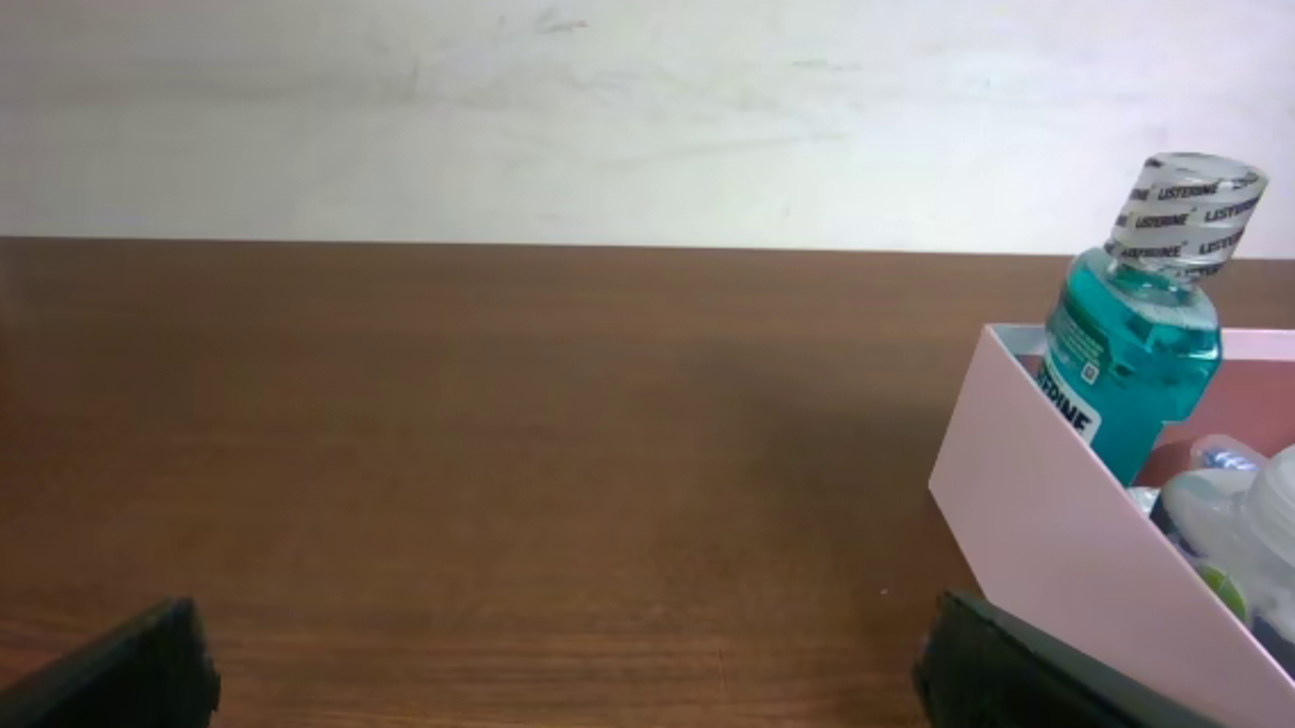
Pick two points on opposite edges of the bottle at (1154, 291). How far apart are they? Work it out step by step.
Actual span: about 9.9 cm
Endpoints: (1091, 444), (1211, 156)
Span in the image = sqrt((1211 - 1091)^2 + (444 - 156)^2) = 312 px
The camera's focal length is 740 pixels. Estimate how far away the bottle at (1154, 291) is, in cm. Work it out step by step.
Depth = focal length * actual span / span in the image = 740 * 9.9 / 312 = 23.5 cm
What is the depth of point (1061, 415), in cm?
26.3
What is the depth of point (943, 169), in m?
0.572
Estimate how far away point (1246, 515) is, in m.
0.203
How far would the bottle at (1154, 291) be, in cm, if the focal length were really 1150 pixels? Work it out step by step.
Depth = focal length * actual span / span in the image = 1150 * 9.9 / 312 = 36.5 cm
